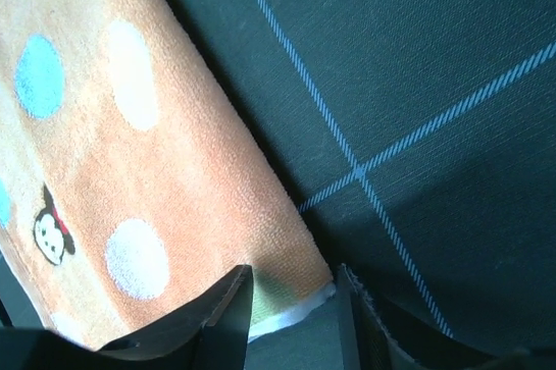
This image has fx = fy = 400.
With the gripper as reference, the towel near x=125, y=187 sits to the left.
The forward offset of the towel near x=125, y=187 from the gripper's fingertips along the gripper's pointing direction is 0.065 metres.
